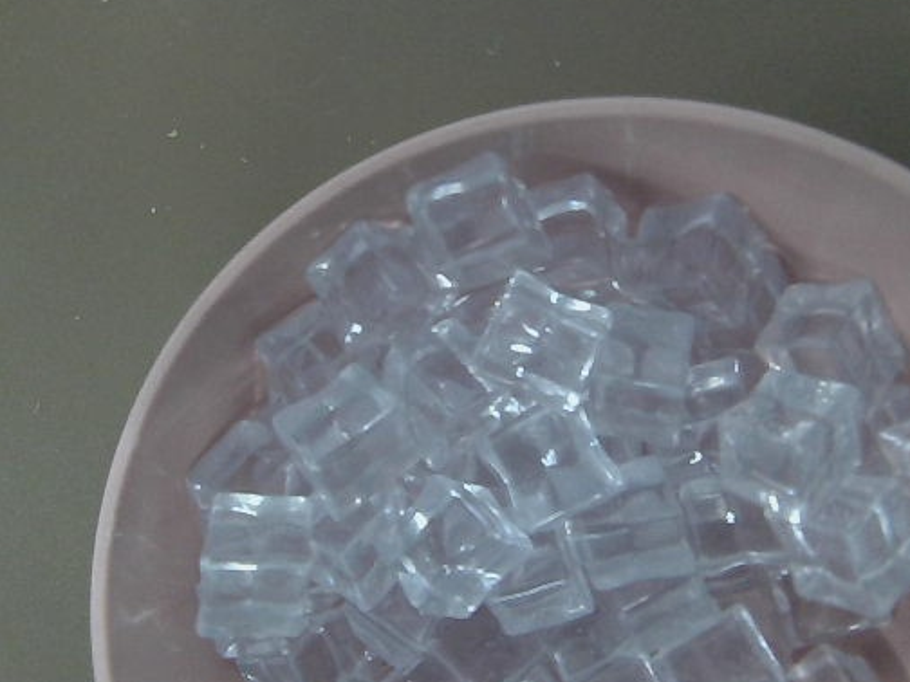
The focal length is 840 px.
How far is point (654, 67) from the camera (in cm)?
24.6
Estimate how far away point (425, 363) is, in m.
0.184
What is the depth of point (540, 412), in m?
0.183
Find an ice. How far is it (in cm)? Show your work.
Location: (461, 543)
Endpoints: (404, 593), (493, 501)
Size in the image = √((493 − 404)² + (593 − 501)²) = 128 px
True size ≈ 2.9 cm
Depth = focal length × true size / size in the image = 840 × 2.9 / 128 = 19.0 cm
